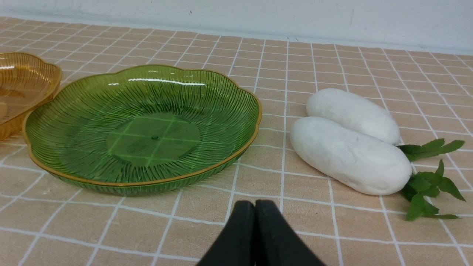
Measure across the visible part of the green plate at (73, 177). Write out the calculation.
Physical size ≈ 24.3 cm
Edge pixels: (29, 153), (261, 106)
Size in the image = √((261 − 29)² + (153 − 106)²) = 237 px
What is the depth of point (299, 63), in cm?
63.1
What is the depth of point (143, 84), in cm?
47.6
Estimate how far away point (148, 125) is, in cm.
42.8
